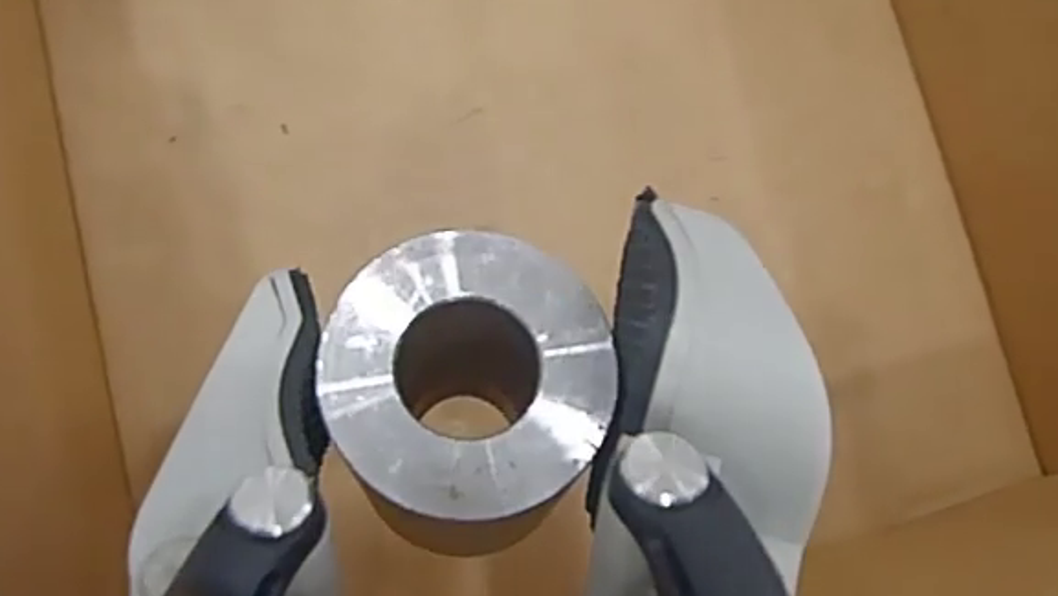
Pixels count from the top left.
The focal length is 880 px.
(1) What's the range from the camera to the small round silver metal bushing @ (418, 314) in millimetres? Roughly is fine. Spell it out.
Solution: one hundred fourteen millimetres
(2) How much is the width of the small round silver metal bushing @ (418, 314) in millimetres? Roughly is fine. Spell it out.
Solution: thirty-eight millimetres
